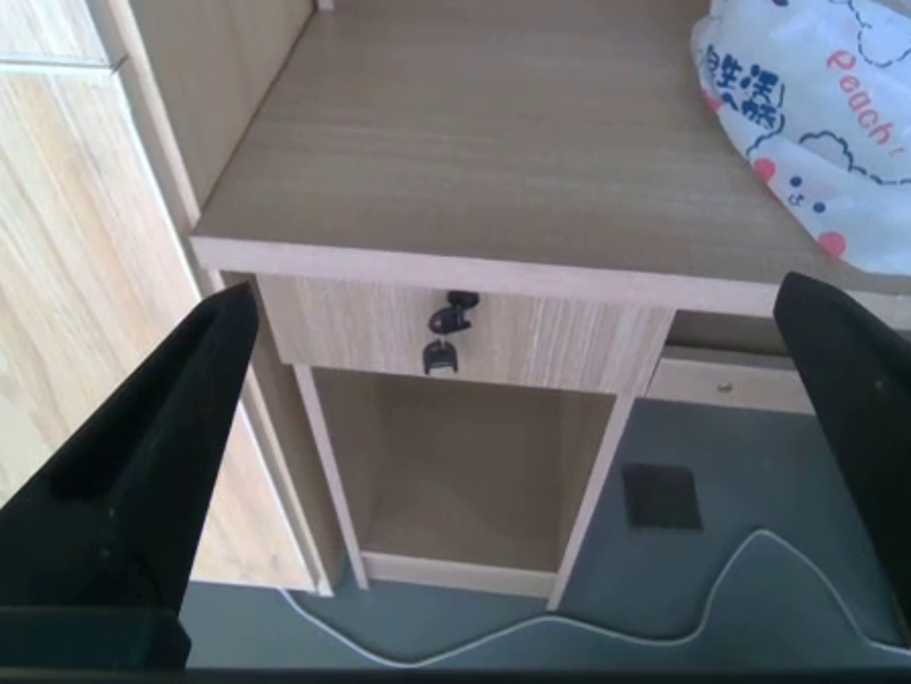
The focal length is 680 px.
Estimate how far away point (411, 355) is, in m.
0.514
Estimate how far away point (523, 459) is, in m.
0.980
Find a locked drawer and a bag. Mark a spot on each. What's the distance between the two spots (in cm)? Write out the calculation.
Locked drawer: at (539, 340), depth ≈ 48.9 cm
Bag: at (909, 121), depth ≈ 39.1 cm
Difference across the image ≈ 24.2 cm
Depth difference = 48.9 − 39.1 = 9.8 cm
Total distance = √(difference across the image² + depth difference²) = √(24.2² + 9.8²) = 26.1 cm
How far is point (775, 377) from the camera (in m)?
0.499
